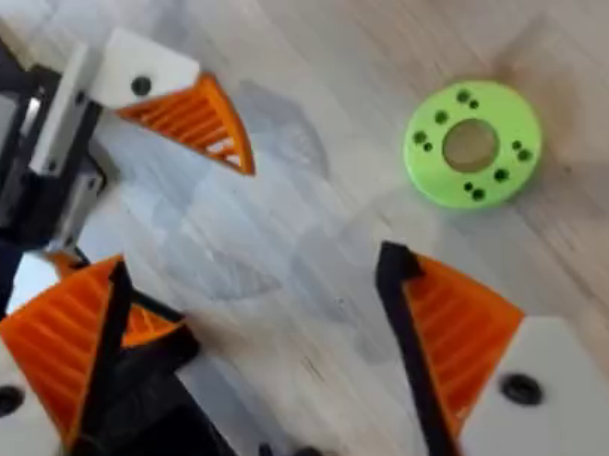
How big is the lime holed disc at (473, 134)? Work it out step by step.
True size ≈ 8.5 cm
Endpoints: (473, 83), (473, 208)
Size in the image = 208 − 83 = 125 px
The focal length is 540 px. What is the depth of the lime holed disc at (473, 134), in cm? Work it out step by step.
Depth = focal length × true size / size in the image = 540 × 8.5 / 125 = 36.7 cm
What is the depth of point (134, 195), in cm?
48.4
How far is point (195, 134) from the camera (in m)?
0.284
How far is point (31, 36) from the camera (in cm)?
49.6
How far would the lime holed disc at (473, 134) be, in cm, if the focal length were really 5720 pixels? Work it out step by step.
Depth = focal length × true size / size in the image = 5720 × 8.5 / 125 = 389.0 cm
